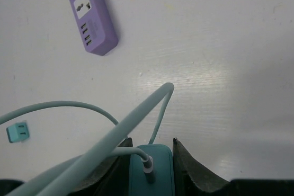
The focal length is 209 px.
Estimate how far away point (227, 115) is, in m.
0.271
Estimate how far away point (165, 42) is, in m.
0.306
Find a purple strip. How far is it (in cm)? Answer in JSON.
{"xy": [92, 22], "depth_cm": 33.4}
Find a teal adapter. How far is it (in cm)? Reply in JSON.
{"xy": [150, 186], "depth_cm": 12.4}
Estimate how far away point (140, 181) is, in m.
0.126
